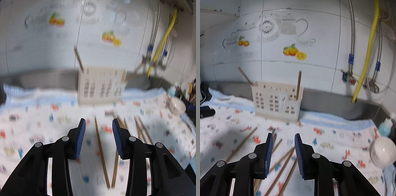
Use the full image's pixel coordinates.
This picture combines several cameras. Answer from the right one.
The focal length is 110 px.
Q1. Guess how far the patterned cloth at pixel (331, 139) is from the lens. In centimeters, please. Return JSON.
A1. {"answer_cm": 35.7}

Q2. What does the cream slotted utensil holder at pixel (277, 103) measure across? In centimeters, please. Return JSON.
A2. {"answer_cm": 18.7}

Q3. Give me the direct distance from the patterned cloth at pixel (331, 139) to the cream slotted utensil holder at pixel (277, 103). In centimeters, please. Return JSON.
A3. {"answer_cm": 24.6}

